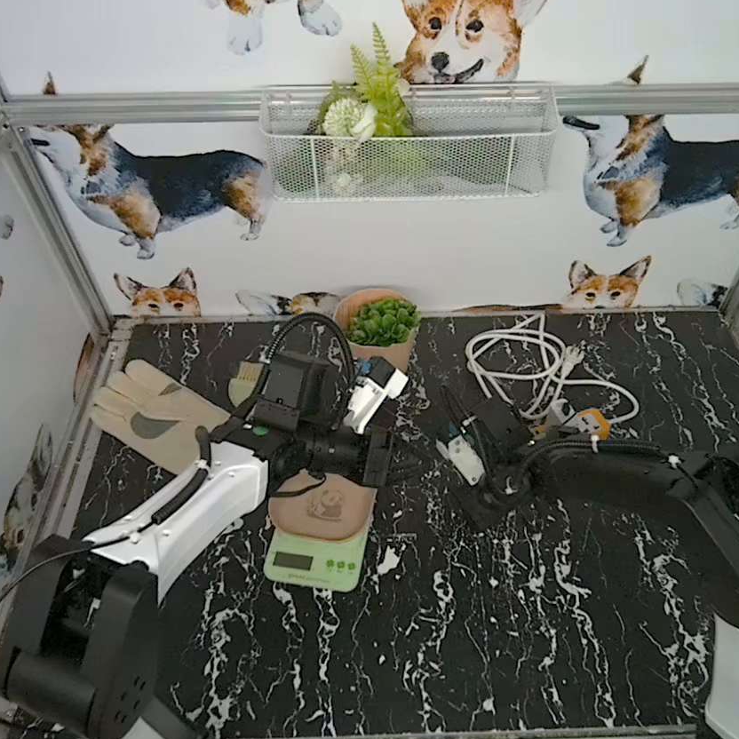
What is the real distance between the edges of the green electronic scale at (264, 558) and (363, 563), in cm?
13.9
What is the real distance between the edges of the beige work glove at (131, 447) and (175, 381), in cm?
13.1
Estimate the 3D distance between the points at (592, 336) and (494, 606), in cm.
55.2
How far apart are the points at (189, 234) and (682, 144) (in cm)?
80.9
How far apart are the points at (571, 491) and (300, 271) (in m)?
0.715
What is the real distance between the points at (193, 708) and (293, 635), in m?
0.144
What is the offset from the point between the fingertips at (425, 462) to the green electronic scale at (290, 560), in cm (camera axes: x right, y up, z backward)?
-18.0, -14.8, -9.9
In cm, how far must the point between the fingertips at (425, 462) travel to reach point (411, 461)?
2.0
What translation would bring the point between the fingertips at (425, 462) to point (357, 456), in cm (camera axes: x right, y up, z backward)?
-7.9, 1.5, 6.3
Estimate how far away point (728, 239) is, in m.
1.156
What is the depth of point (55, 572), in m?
0.456
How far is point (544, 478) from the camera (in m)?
0.707
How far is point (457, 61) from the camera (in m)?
0.926
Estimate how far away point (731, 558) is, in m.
0.511
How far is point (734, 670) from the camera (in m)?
0.601
